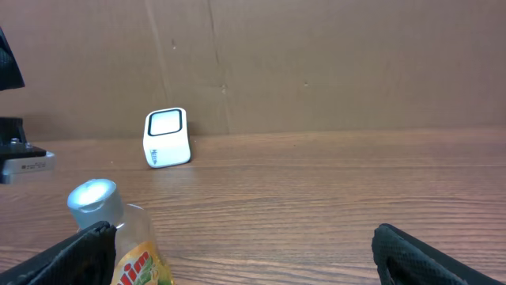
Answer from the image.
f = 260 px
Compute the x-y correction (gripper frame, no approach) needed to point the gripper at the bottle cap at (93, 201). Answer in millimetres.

left: 112 and down: 43

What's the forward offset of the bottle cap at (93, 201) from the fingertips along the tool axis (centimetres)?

7.4

